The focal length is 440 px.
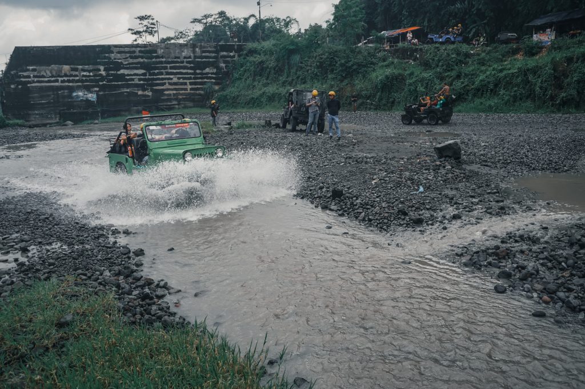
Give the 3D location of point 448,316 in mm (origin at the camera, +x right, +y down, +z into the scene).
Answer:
(1685, 1321, 4707)

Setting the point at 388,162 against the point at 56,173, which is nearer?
the point at 388,162

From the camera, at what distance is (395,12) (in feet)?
146

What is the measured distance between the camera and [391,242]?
6863 millimetres

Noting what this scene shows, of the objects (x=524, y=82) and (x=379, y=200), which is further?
(x=524, y=82)

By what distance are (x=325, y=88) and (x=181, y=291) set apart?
102 feet

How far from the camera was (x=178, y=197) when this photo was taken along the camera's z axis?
9.50 metres

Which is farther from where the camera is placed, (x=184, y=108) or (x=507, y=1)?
(x=184, y=108)

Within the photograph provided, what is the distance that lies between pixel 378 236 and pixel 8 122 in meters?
34.4

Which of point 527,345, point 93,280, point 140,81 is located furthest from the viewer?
point 140,81

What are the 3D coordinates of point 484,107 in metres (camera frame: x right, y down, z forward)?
(10.69, -4.86, 24.34)

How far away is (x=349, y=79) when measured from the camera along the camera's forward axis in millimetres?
34281

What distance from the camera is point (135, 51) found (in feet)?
124

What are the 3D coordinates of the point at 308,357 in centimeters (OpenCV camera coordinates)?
(15, 154, 411)

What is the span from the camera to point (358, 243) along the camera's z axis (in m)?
6.90

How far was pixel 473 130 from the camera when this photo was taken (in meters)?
17.7

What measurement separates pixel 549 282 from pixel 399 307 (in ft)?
6.21

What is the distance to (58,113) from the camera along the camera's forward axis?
116 ft

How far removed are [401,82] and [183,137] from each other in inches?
896

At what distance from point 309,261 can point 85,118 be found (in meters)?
34.8

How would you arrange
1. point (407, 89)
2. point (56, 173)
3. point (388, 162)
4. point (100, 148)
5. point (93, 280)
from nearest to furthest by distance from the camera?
1. point (93, 280)
2. point (388, 162)
3. point (56, 173)
4. point (100, 148)
5. point (407, 89)

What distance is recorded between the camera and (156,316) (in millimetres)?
4773

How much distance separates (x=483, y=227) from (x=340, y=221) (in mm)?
2435
